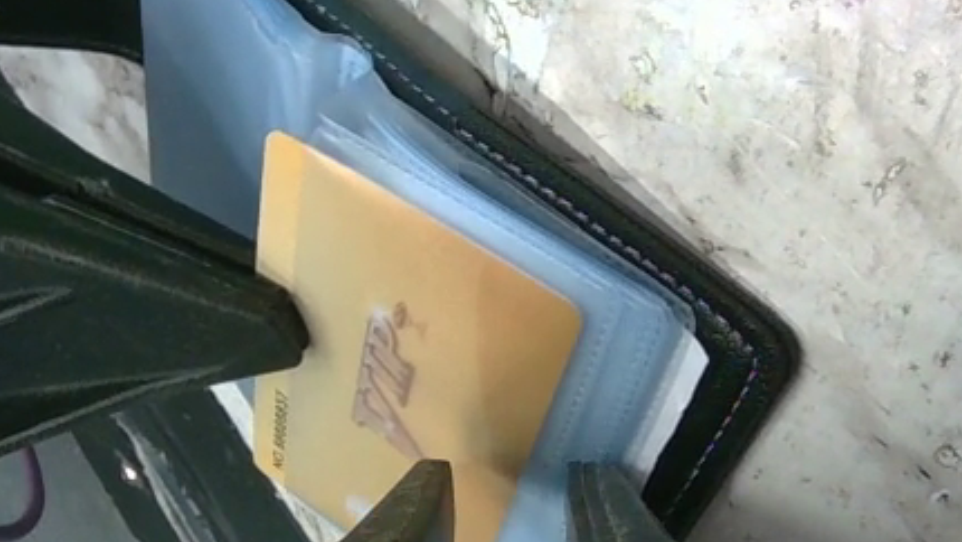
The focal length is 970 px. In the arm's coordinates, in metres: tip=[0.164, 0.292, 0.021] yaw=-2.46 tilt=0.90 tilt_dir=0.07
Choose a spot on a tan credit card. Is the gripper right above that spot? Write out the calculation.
Tan credit card: pixel (444, 334)
Spot straight below the gripper: (530, 470)
Error right in the image: about -0.013 m
Error up in the image: about 0.021 m
Image right, in the arm's axes = (cos(yaw), sin(yaw)) = (cos(-2.46), sin(-2.46)) = (-0.777, -0.630)
Image up, in the arm's axes = (-sin(yaw), cos(yaw)) = (0.630, -0.777)
Move = error right * image right + error up * image up = -0.013 * (-0.777, -0.630) + 0.021 * (0.630, -0.777) = (0.023, -0.008) m
Goal = tip + move = (0.164, 0.292) + (0.023, -0.008) = (0.187, 0.284) m
Length of the move = sqrt(0.023^2 + (-0.008)^2) = 0.024 m
Lined up (within 0.02 m)? 0.024 >= 0.02, so no
